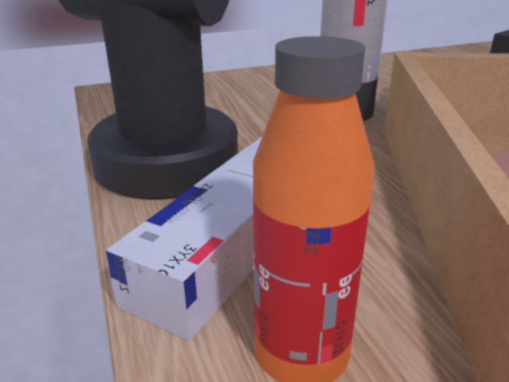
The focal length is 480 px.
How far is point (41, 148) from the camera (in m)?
2.411
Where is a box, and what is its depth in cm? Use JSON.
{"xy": [189, 251], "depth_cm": 23.7}
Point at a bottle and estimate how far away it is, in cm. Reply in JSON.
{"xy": [310, 211], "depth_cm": 16.9}
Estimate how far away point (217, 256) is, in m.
0.242
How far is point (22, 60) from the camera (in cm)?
385.8
